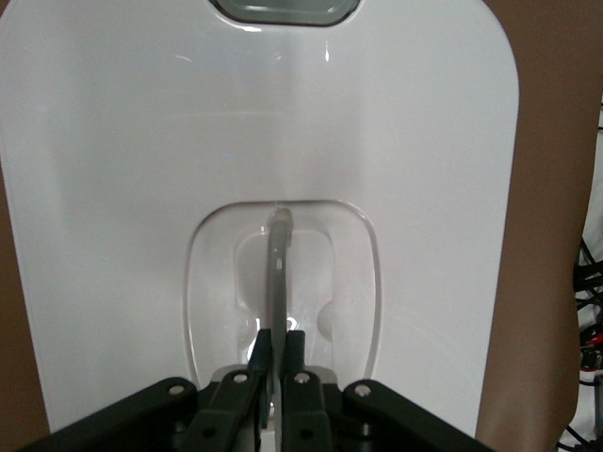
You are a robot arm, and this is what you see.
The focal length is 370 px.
Please tell me the depth of the grey handle at (275, 264) as seen from the camera.
[A] 17.6 inches [B] 6.5 inches [C] 10.7 inches [D] 29.0 inches
B
What is the distance between the camera and the surface at (109, 321)?
[A] 31.2 inches [B] 7.6 inches [C] 15.4 inches [D] 3.7 inches
B
I'd like the distance from the camera to the surface at (96, 287).
[A] 4.6 inches [B] 19.1 inches [C] 11.9 inches [D] 7.4 inches
D
Let me know the depth of the surface at (25, 231).
[A] 13.7 inches [B] 3.4 inches [C] 6.9 inches
C
Camera distance of the surface at (79, 130)?
[A] 6.5 inches [B] 3.6 inches [C] 11.8 inches [D] 2.0 inches
A
